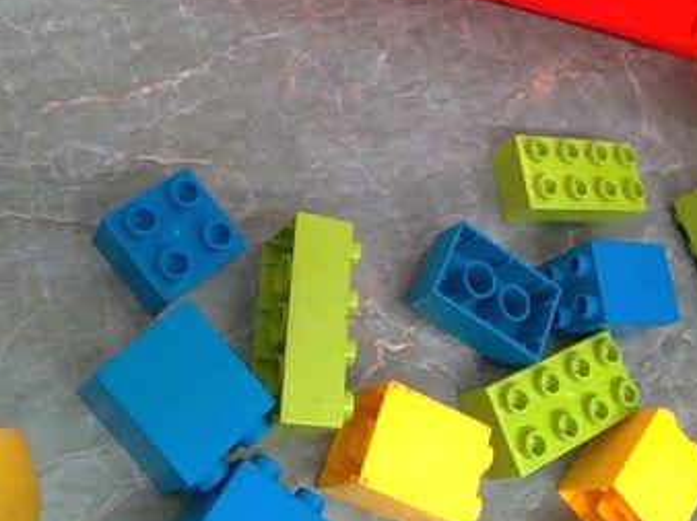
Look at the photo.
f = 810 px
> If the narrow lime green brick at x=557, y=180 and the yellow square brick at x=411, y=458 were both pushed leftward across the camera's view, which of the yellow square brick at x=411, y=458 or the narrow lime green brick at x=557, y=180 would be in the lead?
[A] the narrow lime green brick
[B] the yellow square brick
B
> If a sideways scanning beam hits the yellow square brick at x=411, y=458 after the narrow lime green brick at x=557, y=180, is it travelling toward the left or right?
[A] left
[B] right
A
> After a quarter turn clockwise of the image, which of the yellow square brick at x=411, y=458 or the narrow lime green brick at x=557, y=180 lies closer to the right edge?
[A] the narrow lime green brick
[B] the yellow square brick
A
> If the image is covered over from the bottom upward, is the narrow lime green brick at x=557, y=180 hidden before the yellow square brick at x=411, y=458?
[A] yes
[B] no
B
